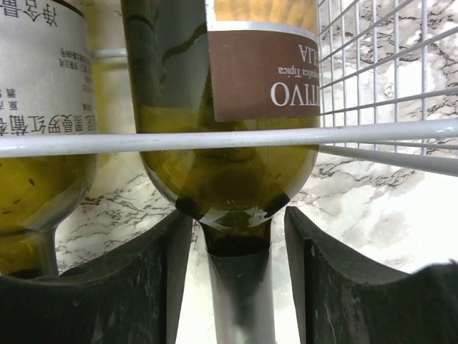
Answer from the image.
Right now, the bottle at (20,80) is 0.098 m from the gripper tips.
